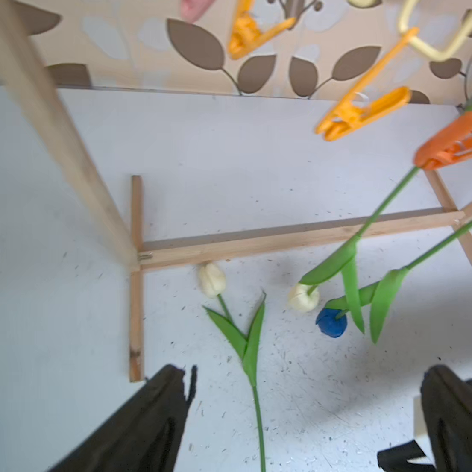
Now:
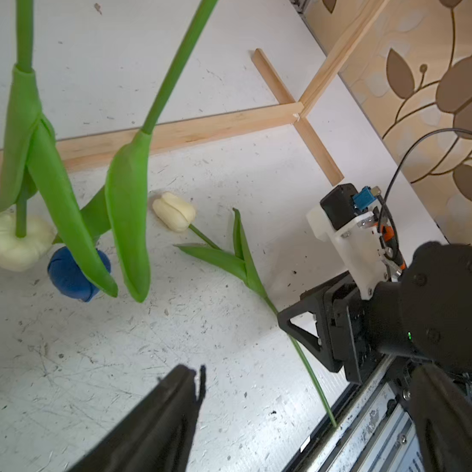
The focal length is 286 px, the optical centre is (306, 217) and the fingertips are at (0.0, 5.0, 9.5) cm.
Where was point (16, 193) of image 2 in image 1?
[322, 279]
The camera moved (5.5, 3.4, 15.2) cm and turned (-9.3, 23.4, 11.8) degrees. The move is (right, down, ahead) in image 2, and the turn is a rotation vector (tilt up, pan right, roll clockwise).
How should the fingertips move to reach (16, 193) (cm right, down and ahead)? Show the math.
Match in image 1: (322, 279)
Lens distortion: small
Without the rotation = (322, 279) rotated by (9.3, -23.4, -11.8) degrees = (211, 241)
Disparity in x = 211 - 16 = 195 px
Pixels from centre = 211 - 306 = -95 px
Depth = (focal length × move right - pixels from centre × move ahead) / disparity = (286 × 5.5 - (-95) × 15.2) / 195 = (1573 - (-1444)) / 195 = 3017 / 195 = 15.5 cm
Right of the camera = (x - centre x) × depth / focal length = (16 - 306) × 15.5 / 286 = -15.7 cm
Down from the camera = (y - centre y) × depth / focal length = (193 - 217) × 15.5 / 286 = -1.3 cm
Offset = (right, down, depth) - fingertips = (-15.7, -1.3, 15.5) - (0.0, 5.0, 9.5) = (-15.7, -6.3, 6.0) cm
Between the fingers? no
